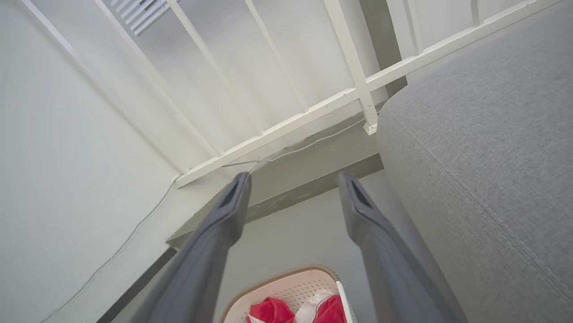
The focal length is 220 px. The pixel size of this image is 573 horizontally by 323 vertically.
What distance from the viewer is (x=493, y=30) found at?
0.620 m

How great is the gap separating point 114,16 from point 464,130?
0.980 metres

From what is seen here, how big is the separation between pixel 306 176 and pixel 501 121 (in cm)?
60.9

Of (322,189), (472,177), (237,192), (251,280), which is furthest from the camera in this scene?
(322,189)

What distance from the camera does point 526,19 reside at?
0.613m

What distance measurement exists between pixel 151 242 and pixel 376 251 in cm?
110.7

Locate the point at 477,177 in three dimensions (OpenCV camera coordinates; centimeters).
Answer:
(20.1, 1.8, 22.5)

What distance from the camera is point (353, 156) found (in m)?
0.759

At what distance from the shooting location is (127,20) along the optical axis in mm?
728

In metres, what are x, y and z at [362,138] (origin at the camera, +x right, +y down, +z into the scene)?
(0.284, -0.081, 0.818)

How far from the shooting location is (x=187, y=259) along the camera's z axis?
64mm

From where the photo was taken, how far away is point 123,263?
877 mm

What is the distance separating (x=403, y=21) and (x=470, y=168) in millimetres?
799

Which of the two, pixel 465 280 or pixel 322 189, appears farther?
pixel 322 189

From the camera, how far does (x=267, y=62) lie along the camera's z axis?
0.918 meters

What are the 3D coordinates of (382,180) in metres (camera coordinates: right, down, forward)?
(0.309, 0.063, 0.704)

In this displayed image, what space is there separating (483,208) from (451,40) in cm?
67.5

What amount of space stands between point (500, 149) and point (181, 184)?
1009 mm

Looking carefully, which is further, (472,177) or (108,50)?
(108,50)

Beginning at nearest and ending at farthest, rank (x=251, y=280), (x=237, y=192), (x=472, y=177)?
(x=237, y=192)
(x=472, y=177)
(x=251, y=280)

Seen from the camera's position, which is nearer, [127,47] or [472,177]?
[472,177]

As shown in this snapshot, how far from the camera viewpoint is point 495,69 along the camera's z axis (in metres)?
0.294

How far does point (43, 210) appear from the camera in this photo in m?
0.706
